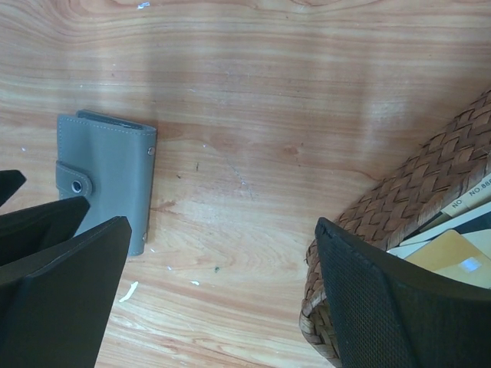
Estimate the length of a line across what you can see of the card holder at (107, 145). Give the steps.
Real span ≈ 7.7 cm
Opposite edges: (56, 177), (151, 186)
Apparent span = √((151 − 56)² + (186 − 177)²) = 95 px
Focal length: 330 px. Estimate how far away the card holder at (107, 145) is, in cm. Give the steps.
Depth = focal length × real span ÷ apparent span = 330 × 7.7 ÷ 95 = 26.7 cm
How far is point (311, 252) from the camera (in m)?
0.23
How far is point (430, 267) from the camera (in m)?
0.21
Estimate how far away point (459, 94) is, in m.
0.19
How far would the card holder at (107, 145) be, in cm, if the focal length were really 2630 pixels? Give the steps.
Depth = focal length × real span ÷ apparent span = 2630 × 7.7 ÷ 95 = 213.2 cm
